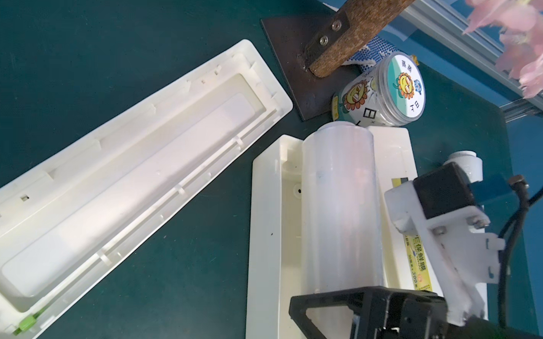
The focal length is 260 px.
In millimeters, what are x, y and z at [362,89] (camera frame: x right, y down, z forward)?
(110, -91, 353)

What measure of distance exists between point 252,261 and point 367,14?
282 millimetres

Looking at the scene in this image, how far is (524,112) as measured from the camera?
0.70m

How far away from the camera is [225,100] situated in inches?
11.97

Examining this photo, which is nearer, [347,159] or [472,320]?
[472,320]

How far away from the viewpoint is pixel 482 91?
0.65 meters

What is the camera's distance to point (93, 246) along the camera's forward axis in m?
0.20

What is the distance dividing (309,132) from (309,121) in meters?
0.01

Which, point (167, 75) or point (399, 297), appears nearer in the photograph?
point (399, 297)

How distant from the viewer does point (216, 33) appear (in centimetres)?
32.6

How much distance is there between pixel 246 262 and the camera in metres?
0.27

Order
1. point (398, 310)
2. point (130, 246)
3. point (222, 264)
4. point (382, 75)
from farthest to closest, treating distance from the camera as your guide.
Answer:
point (382, 75), point (222, 264), point (130, 246), point (398, 310)

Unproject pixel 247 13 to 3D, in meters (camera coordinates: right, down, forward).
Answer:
(-0.036, -0.190, 0.360)

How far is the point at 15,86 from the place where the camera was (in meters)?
0.20

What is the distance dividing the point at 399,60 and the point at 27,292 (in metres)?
0.44

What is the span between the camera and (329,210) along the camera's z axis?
0.21 metres

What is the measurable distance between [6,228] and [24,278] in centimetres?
4.0

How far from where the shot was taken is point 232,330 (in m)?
0.25

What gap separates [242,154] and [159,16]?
169 millimetres

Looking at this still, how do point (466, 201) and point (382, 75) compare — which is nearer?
point (466, 201)

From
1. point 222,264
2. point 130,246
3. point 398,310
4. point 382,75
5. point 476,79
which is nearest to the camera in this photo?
point 398,310

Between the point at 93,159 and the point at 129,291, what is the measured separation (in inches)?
4.61

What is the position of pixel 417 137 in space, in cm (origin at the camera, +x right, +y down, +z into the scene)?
(25.5, -5.0, 50.4)
